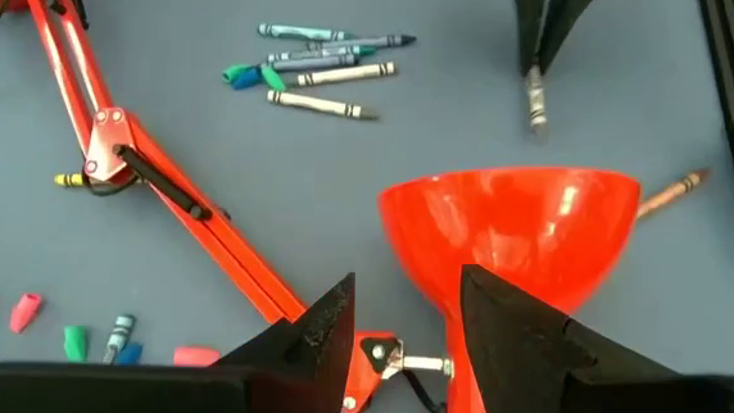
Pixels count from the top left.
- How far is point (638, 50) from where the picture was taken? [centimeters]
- 33.3 centimeters
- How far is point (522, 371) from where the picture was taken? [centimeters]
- 7.1 centimeters
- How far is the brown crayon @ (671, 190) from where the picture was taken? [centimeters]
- 27.0 centimeters
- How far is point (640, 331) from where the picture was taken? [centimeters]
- 23.9 centimeters
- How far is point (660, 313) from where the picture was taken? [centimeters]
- 24.3 centimeters
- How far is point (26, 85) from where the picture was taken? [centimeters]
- 36.0 centimeters
